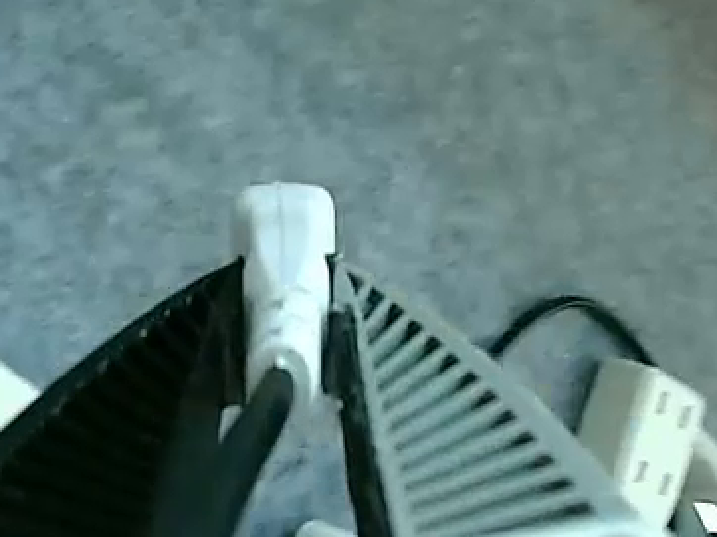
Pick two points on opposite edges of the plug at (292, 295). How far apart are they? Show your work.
Physical size: about 1.2 cm
Edge pixels: (244, 295), (329, 295)
Size in the image = 329 - 244 = 85 px
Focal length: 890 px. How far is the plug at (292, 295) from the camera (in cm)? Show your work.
Depth = focal length * physical size / size in the image = 890 * 1.2 / 85 = 12.6 cm
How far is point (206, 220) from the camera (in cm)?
21.7
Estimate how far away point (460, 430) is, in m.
0.093
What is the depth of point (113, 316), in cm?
20.0
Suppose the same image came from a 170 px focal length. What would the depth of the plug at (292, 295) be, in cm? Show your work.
Depth = focal length * physical size / size in the image = 170 * 1.2 / 85 = 2.4 cm
